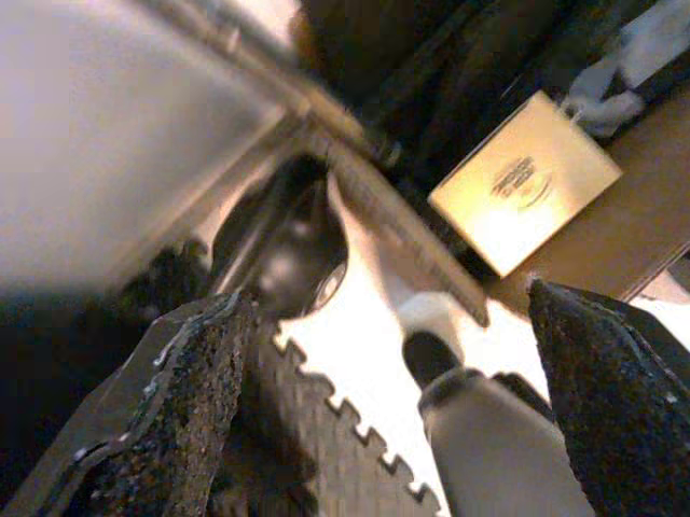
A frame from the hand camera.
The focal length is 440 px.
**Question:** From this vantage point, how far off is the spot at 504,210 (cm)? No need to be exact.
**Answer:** 30 cm

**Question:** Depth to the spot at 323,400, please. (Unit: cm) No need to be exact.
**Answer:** 67 cm

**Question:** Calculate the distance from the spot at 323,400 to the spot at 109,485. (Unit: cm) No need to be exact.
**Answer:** 64 cm

